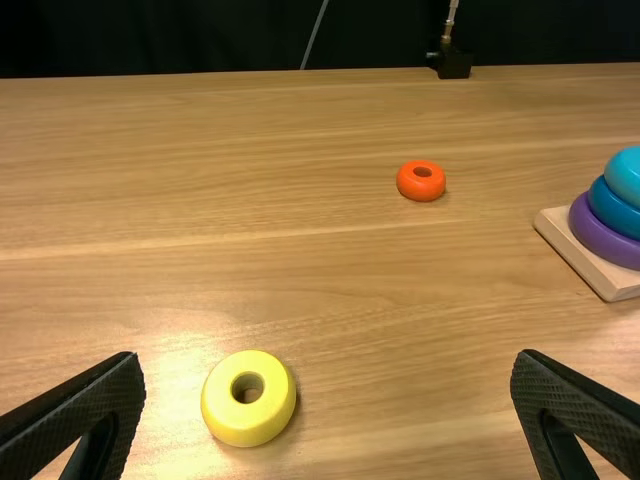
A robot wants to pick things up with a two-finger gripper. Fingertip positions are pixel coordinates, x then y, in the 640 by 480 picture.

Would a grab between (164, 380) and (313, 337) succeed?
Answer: No

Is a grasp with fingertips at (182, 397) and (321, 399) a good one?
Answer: Yes

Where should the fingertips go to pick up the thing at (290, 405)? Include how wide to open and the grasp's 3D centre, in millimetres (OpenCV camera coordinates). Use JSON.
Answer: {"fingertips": [[183, 427], [313, 384]], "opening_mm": 69, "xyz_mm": [-38, 88, 205]}

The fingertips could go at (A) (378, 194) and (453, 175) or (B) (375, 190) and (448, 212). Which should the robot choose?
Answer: A

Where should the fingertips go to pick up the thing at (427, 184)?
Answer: [[384, 179], [454, 193]]

